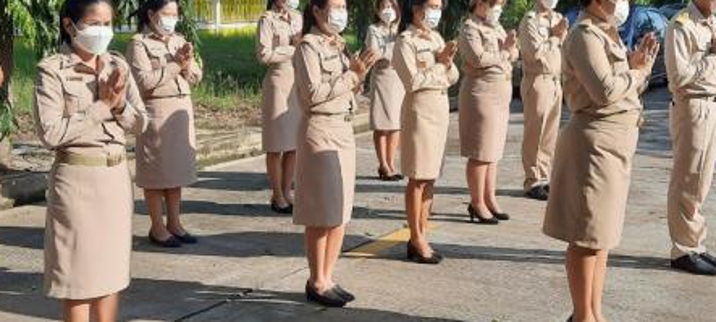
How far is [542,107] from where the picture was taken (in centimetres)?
786

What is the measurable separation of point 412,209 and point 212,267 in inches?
48.5

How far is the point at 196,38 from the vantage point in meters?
9.68

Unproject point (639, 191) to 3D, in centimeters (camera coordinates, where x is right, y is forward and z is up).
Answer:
(229, 842, -25)

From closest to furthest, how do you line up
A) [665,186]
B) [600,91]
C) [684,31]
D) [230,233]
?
[600,91] < [684,31] < [230,233] < [665,186]

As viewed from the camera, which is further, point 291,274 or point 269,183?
point 269,183

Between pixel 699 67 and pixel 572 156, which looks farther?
pixel 699 67

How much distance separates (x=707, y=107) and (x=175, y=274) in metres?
3.19

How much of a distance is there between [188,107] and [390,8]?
1.70 m

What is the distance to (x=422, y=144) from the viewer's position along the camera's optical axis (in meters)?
6.25

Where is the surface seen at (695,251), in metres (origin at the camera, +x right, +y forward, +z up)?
(1.97, 6.04, -0.53)

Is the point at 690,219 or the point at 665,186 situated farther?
the point at 665,186

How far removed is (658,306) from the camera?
17.7 ft

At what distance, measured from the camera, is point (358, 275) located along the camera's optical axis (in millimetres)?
5967

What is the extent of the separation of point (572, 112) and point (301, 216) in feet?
4.77

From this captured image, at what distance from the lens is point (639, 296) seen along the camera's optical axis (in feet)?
18.3

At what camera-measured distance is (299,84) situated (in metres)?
5.15

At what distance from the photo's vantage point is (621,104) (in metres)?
4.63

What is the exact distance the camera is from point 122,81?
3.98 m

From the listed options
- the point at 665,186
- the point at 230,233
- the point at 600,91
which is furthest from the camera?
the point at 665,186

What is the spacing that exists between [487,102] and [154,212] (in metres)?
2.32

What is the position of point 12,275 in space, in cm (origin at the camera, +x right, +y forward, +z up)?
(-197, 594, -65)

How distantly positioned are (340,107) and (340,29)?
395 millimetres
